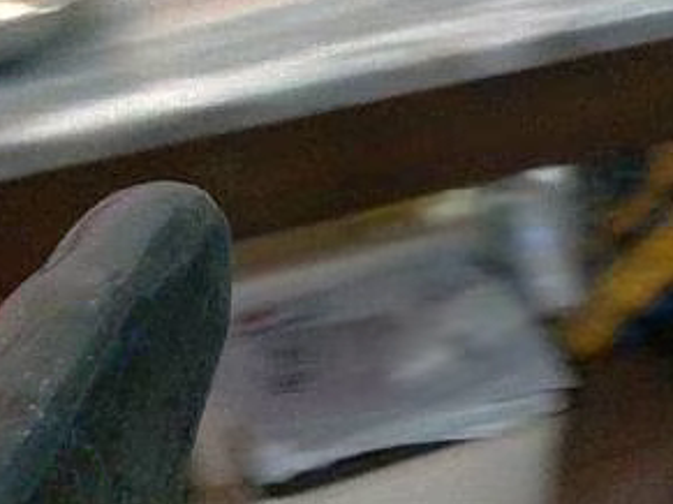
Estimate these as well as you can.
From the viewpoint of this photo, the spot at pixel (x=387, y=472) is 859 mm away.
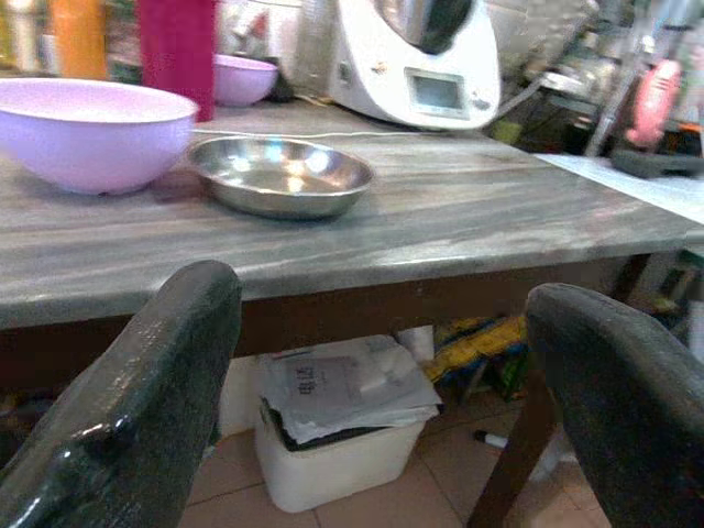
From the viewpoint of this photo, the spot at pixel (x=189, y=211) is 321 mm away.
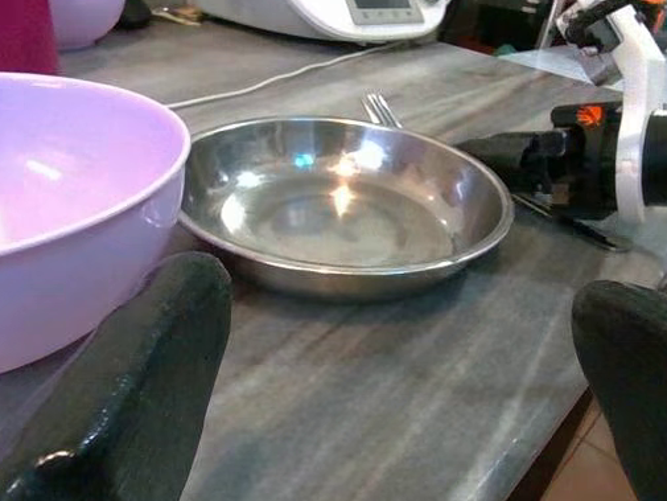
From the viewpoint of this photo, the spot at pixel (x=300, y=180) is 277 mm away.
